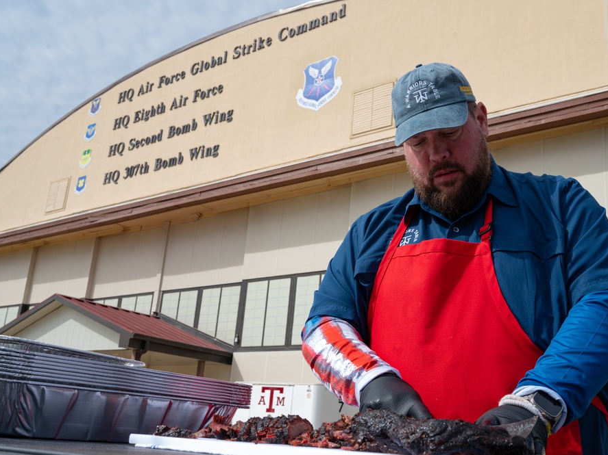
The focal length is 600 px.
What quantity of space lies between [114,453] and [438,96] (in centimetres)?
145

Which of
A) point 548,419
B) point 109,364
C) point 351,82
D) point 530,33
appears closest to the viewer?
point 548,419

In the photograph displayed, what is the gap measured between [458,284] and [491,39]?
32.9 feet

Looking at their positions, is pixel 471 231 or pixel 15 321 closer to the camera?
pixel 471 231

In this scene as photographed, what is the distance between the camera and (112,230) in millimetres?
16262

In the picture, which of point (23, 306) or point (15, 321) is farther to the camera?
point (23, 306)

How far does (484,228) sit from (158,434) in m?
1.22

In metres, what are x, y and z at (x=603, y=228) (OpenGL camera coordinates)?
(0.94, 0.00, -1.87)

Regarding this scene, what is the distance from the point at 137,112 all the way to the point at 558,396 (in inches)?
671

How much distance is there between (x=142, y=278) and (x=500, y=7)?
1028 cm

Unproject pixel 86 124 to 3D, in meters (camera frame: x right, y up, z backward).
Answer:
(-6.65, 3.17, -18.58)

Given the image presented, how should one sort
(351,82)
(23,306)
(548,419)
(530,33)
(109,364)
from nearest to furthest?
(548,419) → (109,364) → (530,33) → (351,82) → (23,306)

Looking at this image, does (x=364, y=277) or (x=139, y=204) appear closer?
(x=364, y=277)

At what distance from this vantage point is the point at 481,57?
1090 centimetres

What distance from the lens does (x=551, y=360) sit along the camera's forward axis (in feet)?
5.10

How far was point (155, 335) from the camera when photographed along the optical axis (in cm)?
1187

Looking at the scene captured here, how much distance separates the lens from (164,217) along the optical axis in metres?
15.1

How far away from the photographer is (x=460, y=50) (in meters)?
11.2

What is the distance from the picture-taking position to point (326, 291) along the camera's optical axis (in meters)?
2.26

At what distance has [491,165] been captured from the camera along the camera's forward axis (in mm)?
2219

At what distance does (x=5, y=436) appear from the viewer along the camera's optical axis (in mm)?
1710

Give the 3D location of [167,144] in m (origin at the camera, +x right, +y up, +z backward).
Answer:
(-3.59, 2.18, -15.91)

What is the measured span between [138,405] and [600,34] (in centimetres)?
996
